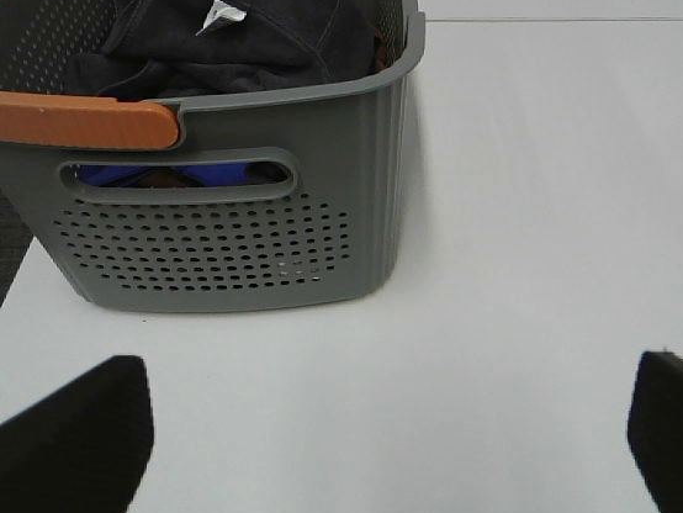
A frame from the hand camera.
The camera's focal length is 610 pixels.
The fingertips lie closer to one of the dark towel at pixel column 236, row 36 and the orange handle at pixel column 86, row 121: the orange handle.
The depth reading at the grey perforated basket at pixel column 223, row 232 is 14 inches.
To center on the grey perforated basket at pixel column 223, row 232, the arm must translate left.
